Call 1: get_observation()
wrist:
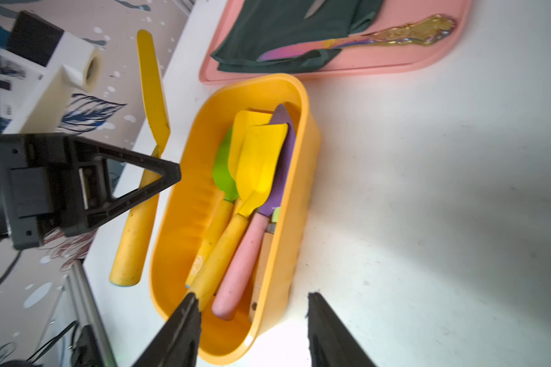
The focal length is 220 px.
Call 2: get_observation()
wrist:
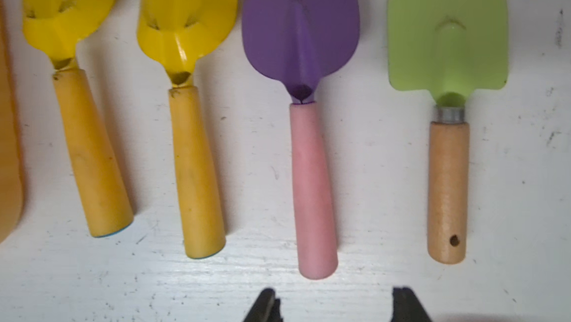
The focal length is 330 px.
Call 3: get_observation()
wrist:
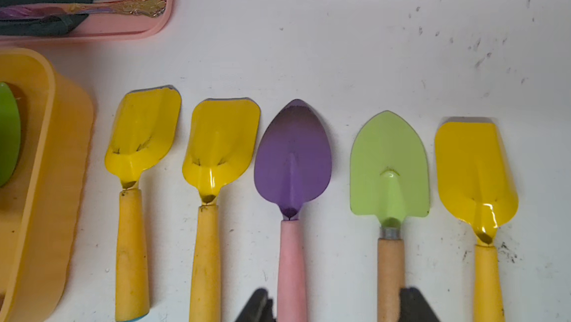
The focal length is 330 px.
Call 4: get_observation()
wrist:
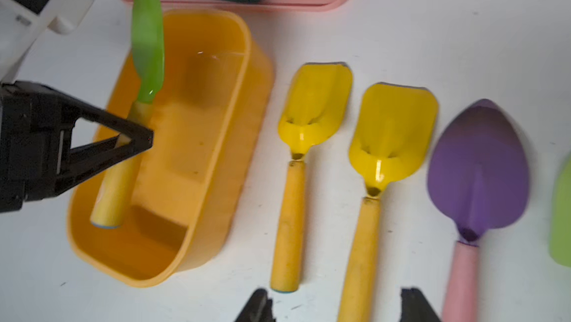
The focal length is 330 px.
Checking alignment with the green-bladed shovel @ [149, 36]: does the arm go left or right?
Left.

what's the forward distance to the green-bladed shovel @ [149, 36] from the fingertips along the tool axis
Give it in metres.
0.213 metres.

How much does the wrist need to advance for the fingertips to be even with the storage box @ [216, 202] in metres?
0.166 metres.

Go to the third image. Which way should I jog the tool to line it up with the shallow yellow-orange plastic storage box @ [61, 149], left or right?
Left.

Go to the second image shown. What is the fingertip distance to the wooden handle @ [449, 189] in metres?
0.122 metres.

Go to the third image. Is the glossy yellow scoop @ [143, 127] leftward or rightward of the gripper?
Left.

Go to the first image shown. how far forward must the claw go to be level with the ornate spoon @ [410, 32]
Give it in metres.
0.183 metres.

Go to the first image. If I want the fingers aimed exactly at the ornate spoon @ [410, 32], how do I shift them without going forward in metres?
Right 0.151 metres; up 0.113 metres.

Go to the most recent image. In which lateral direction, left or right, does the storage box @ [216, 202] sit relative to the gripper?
Left.

